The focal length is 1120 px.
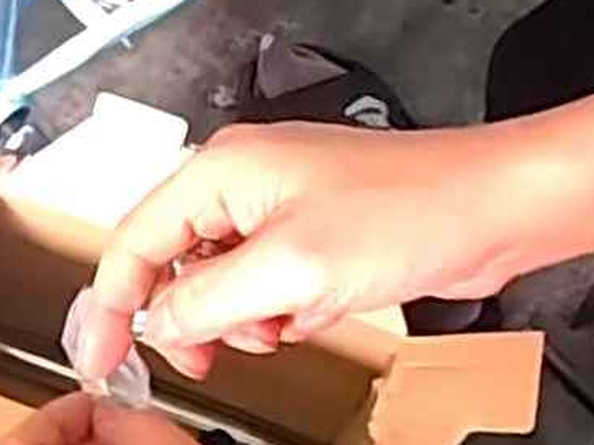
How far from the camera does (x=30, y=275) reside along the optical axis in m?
0.721

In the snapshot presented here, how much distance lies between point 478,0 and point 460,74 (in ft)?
0.253

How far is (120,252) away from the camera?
0.365m

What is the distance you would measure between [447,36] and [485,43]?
3.2cm

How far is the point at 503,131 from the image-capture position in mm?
359

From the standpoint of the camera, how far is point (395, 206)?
1.105 feet

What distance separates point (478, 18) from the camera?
3.178ft

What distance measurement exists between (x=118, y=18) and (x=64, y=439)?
0.376 m

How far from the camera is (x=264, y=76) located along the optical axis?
872 millimetres

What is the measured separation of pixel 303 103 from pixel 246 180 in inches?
20.06

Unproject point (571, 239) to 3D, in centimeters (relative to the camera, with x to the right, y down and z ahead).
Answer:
(8.3, 0.5, 36.0)

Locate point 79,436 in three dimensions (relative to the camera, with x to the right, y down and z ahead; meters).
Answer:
(-0.078, 0.077, 0.398)

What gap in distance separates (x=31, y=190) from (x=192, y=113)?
29.4 cm

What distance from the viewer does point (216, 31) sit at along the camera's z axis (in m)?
0.928

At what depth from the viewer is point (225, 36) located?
0.929m

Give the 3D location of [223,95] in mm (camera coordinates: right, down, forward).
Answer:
(-60, -103, 907)

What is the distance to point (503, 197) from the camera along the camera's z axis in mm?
342

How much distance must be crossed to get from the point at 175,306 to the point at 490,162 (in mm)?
105
